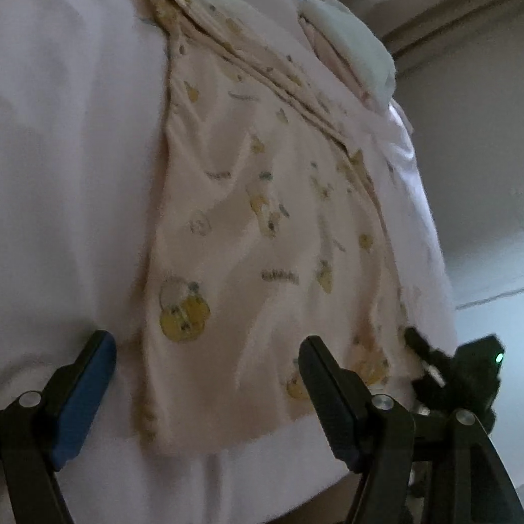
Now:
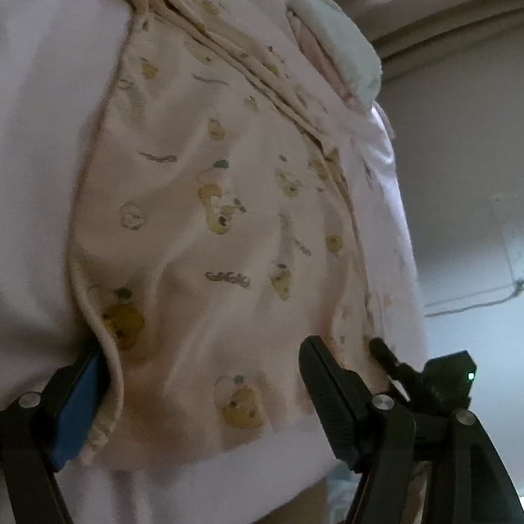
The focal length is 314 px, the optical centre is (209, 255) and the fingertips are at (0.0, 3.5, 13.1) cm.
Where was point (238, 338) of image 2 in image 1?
[292, 327]
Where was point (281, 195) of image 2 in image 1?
[316, 199]
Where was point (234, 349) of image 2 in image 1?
[290, 337]
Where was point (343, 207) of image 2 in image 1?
[370, 206]
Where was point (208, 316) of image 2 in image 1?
[266, 310]
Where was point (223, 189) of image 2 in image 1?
[269, 198]
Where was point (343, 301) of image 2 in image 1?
[378, 293]
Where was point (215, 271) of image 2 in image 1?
[269, 269]
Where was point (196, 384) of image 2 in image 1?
[261, 367]
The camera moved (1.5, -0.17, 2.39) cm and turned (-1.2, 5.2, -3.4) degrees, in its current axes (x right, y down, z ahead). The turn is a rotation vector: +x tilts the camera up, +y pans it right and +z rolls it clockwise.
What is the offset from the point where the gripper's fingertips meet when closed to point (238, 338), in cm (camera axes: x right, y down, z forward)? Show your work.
Same point in image 1: (292, 327)
Lens distortion: too large to triangulate
Depth by eye ≈ 14.5 cm
Right of the camera = (x - centre x) × depth / focal length = (238 - 209) × 14.5 / 314 = 1.3 cm
Down from the camera = (y - centre y) × depth / focal length = (338 - 255) × 14.5 / 314 = 3.8 cm
Offset = (right, down, depth) - fingertips = (1.3, 3.8, 14.5) - (0.0, 3.5, 13.1) = (1.3, 0.3, 1.4) cm
Between the fingers? maybe
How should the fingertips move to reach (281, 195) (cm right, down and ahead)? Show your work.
Same point in image 1: (316, 199)
Lens distortion: small
With the camera's turn undone = (316, 199) rotated by (1.2, -5.2, 3.4) degrees = (289, 199)
Disparity in x = 289 - 281 = 8 px, too small to triangulate
Depth by eye ≈ 23.1 cm
Right of the camera ≈ 5.5 cm
Down from the camera ≈ -4.6 cm
Offset = (right, down, depth) - fingertips = (5.5, -4.6, 23.1) - (0.0, 3.5, 13.1) = (5.5, -8.1, 10.0) cm
Between the fingers? no
